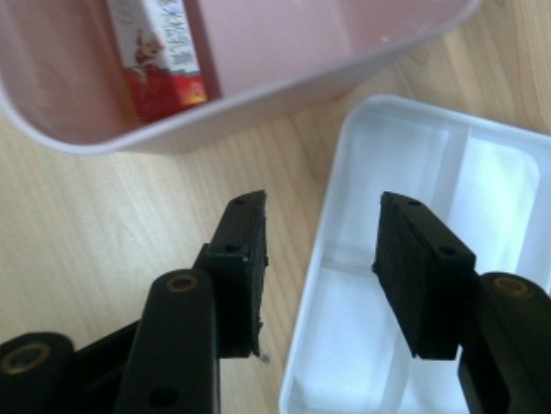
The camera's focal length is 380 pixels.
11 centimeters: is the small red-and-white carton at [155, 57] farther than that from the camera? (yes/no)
Yes.
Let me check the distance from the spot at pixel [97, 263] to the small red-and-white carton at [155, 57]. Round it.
About 13 centimeters.
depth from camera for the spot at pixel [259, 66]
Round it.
About 24 centimeters.
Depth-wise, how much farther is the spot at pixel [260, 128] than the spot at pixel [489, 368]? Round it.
About 18 centimeters.
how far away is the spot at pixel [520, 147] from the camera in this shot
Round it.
About 25 centimeters.
